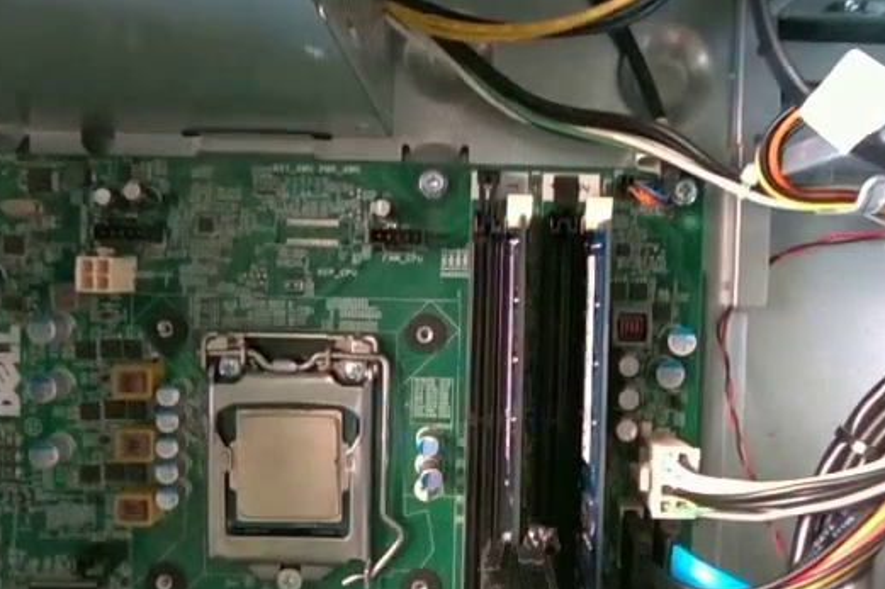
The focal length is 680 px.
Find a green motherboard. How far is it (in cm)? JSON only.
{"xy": [274, 246], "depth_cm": 19.4}
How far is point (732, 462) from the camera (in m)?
0.209
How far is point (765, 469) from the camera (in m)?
0.214
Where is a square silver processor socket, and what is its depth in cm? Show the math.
Pixel: (291, 465)
Edges: (287, 408), (287, 523)
Apparent size = 523 - 408 = 115 px
Actual size: about 3.3 cm
Distance from the camera = focal length * actual size / apparent size = 680 * 3.3 / 115 = 19.5 cm
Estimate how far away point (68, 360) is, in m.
0.194
